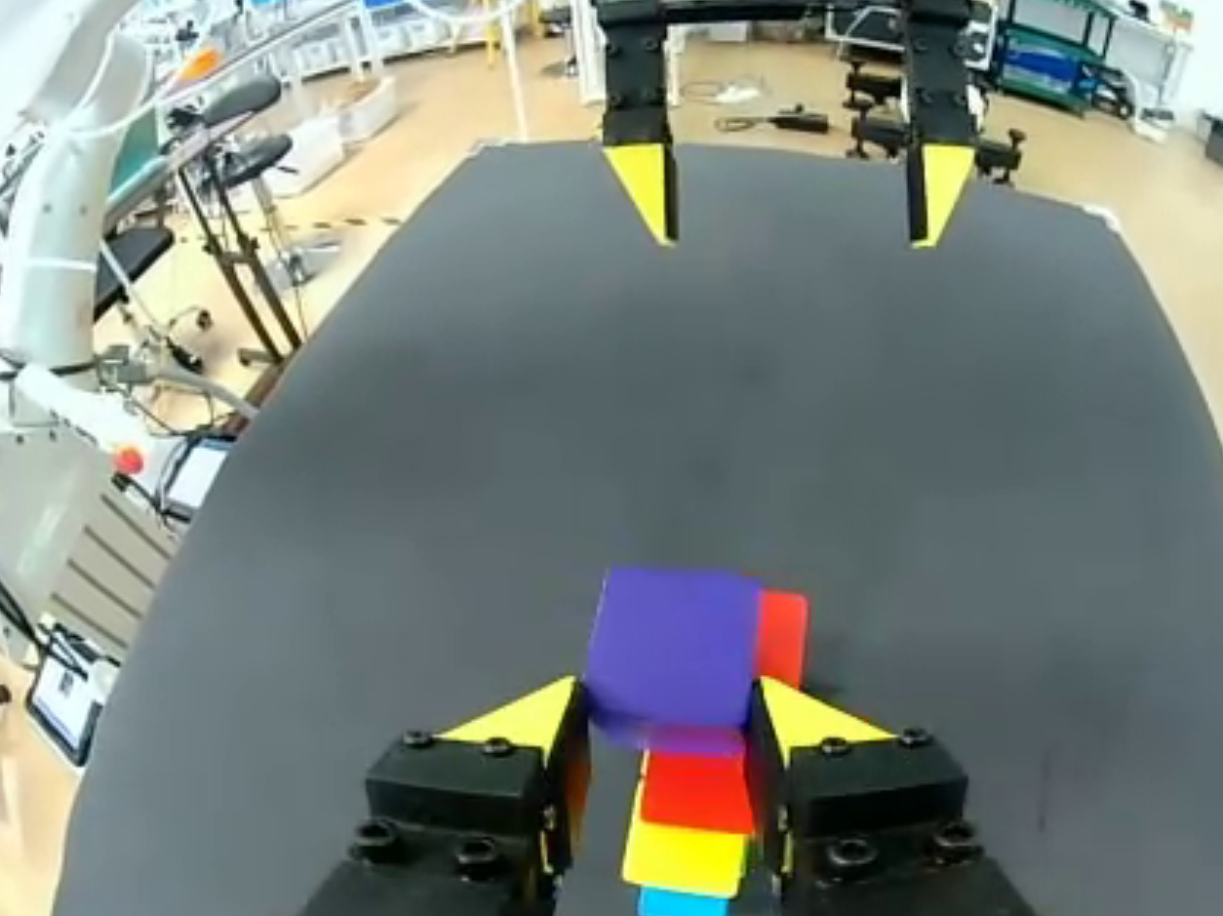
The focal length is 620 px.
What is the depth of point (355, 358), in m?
0.39
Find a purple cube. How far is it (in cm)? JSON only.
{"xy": [674, 630], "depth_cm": 10.9}
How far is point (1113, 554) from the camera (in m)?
0.28
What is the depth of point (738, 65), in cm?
293.4
